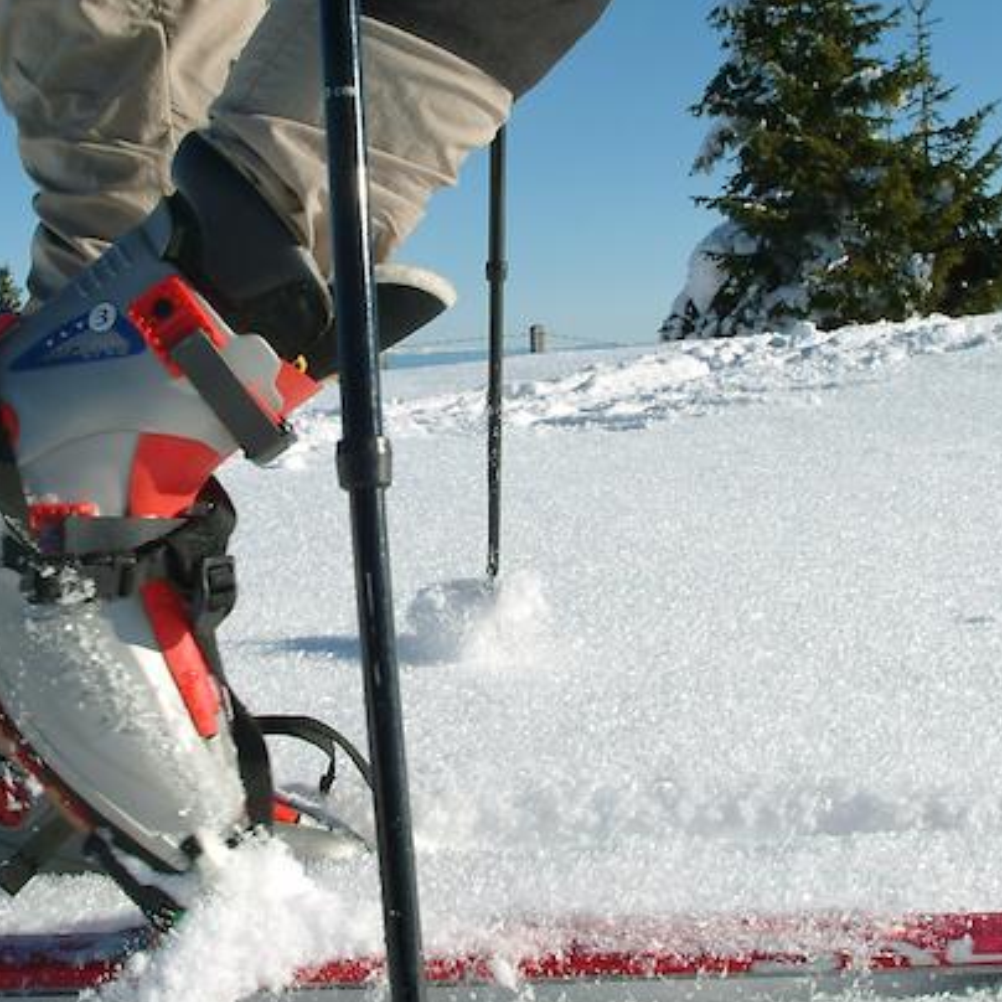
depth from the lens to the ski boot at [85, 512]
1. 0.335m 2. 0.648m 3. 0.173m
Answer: 2
